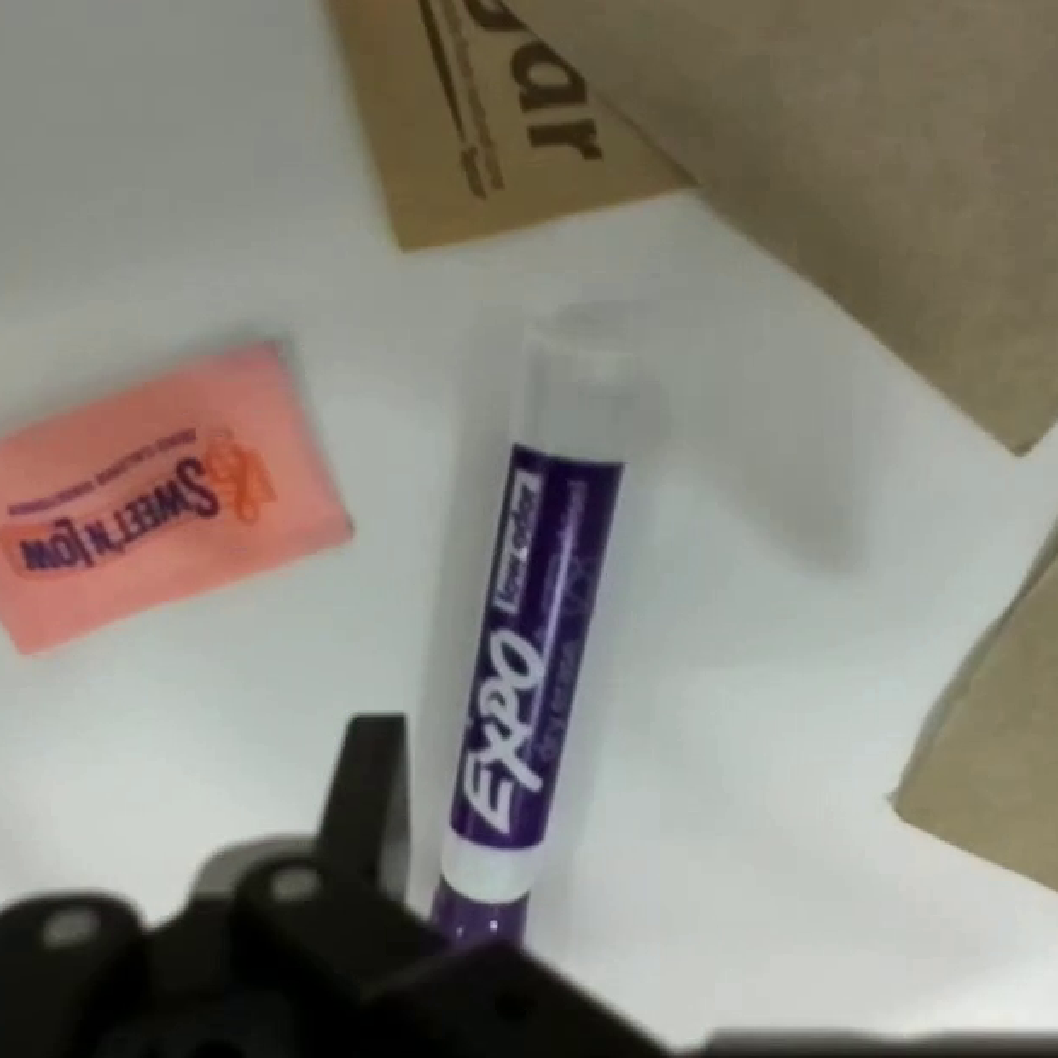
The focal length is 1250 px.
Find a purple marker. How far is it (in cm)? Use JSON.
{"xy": [584, 364], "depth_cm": 19.2}
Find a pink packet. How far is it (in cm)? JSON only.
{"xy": [151, 497], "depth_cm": 19.9}
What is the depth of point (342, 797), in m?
0.134
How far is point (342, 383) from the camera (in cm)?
19.5
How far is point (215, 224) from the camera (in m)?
0.187
